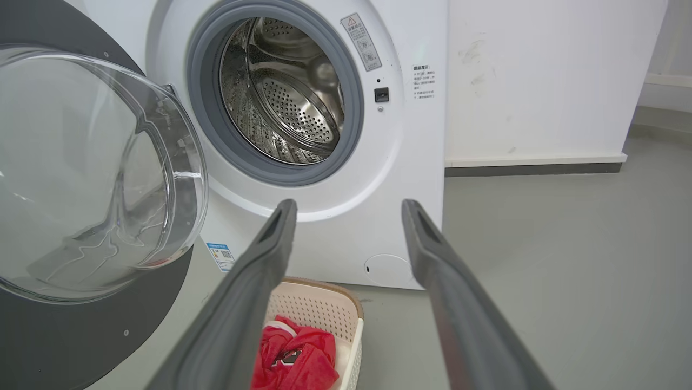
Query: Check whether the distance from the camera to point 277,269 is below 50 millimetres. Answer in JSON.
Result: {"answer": false}
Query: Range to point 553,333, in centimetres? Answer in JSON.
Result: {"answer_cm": 52.3}
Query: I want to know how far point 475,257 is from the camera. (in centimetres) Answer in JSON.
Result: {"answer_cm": 72.1}
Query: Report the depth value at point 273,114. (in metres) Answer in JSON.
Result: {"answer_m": 0.889}
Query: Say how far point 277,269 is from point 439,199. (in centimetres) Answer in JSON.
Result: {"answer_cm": 44.4}
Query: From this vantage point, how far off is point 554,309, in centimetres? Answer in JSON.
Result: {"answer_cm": 56.4}
